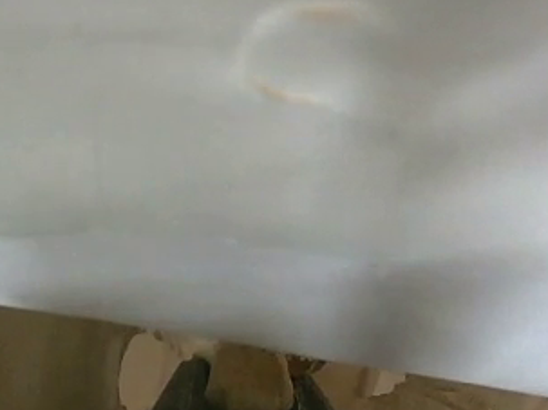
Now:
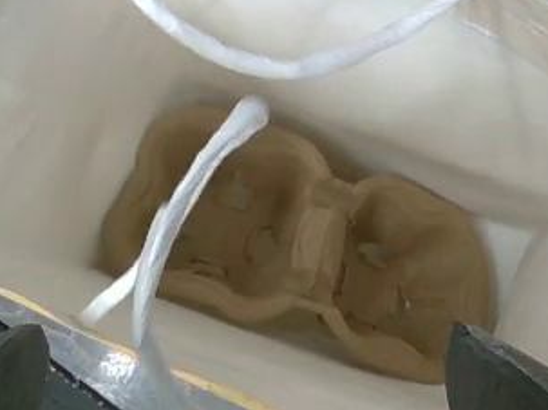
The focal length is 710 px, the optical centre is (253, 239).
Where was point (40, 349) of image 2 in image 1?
on the gripper
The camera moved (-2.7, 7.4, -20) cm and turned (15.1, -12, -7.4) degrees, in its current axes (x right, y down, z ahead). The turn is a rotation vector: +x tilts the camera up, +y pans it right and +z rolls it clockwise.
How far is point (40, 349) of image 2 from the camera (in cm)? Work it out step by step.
Match in image 1: it moves with the camera, so can't triangulate
Depth by eye ≈ 14.8 cm
